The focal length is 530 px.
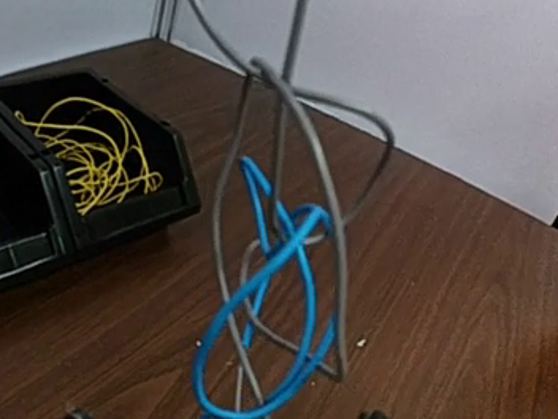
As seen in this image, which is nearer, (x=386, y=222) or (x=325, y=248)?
(x=325, y=248)

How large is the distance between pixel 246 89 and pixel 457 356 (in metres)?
0.404

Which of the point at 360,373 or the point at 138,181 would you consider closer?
the point at 360,373

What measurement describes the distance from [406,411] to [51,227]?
274mm

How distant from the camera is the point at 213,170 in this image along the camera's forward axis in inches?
21.32

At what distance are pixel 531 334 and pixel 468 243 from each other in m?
0.131

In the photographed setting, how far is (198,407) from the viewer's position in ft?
1.029

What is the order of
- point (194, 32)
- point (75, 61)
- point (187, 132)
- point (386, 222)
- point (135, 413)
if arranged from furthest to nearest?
point (194, 32), point (75, 61), point (187, 132), point (386, 222), point (135, 413)

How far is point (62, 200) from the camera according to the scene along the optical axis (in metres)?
0.340

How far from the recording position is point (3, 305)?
1.071 feet

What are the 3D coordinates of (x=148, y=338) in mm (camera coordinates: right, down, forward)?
(-86, 88, 345)

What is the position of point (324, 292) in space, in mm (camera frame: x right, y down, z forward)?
(37, 68, 433)

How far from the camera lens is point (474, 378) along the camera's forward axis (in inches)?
15.47

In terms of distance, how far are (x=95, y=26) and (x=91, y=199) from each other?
1.448ft

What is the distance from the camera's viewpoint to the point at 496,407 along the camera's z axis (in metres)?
0.372

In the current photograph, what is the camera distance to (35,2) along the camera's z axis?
1.995 ft

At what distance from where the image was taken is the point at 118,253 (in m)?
0.404

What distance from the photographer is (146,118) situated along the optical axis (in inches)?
17.02

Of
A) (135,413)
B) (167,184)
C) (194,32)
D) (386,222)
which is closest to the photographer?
(135,413)

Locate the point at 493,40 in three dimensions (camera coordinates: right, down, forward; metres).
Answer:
(0.287, -0.215, 0.642)

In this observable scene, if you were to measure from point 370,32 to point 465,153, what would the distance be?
0.216 metres

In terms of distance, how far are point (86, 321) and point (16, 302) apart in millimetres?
51

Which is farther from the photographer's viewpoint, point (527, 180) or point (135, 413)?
point (527, 180)
